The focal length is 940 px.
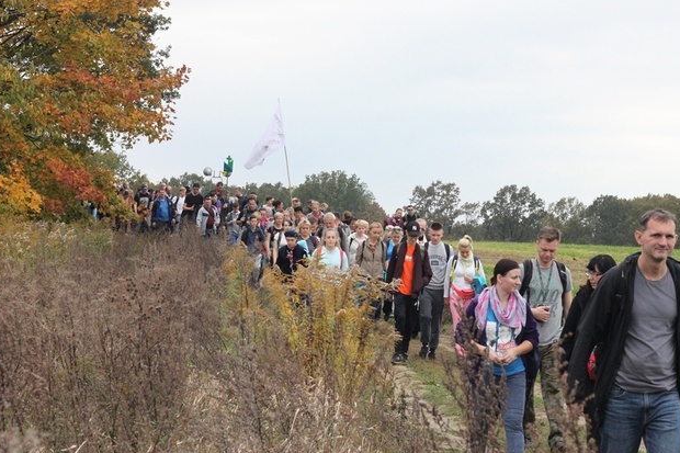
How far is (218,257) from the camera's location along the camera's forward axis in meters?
17.5

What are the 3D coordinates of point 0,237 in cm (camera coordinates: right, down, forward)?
(-448, 15, 1240)

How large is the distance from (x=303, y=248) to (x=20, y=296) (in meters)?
7.05

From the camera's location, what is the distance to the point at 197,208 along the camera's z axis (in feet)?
82.1

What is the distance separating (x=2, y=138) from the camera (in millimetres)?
17895

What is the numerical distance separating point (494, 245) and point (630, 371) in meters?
54.9

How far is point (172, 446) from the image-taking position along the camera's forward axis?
5.44 meters

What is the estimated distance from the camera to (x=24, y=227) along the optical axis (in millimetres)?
14073

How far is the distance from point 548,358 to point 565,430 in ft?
18.5

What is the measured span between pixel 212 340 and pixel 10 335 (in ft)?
10.2

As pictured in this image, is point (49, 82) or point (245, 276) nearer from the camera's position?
point (245, 276)

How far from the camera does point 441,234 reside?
44.9 ft

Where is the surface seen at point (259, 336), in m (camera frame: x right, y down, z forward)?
(-0.75, 1.03, 8.77)

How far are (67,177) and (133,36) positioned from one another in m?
4.50

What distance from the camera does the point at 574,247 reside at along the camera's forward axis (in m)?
56.4

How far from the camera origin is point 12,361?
5172mm

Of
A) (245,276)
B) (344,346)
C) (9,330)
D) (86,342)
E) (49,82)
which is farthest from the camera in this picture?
(49,82)

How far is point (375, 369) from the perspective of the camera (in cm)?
704

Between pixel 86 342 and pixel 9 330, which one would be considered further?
pixel 86 342

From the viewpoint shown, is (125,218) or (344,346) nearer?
(344,346)

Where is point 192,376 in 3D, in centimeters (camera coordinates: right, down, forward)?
(-118, 121, 751)

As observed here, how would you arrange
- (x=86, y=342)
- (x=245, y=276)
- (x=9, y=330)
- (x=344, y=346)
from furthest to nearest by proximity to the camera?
(x=245, y=276)
(x=344, y=346)
(x=86, y=342)
(x=9, y=330)

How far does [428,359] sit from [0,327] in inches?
363
